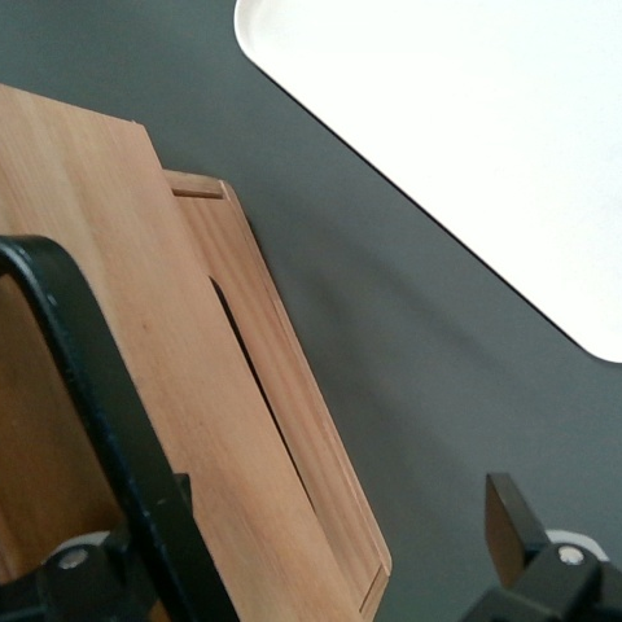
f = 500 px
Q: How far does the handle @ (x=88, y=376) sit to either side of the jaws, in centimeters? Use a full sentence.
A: Measured sideways from the fingers, the position of the handle @ (x=88, y=376) is 5.0 cm to the left.
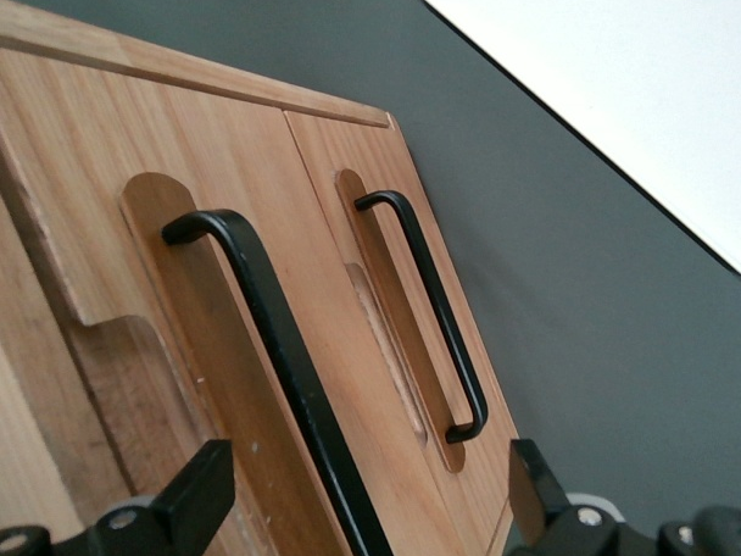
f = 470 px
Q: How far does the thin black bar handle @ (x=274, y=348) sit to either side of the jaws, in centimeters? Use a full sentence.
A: Measured sideways from the fingers, the position of the thin black bar handle @ (x=274, y=348) is 3.0 cm to the left.
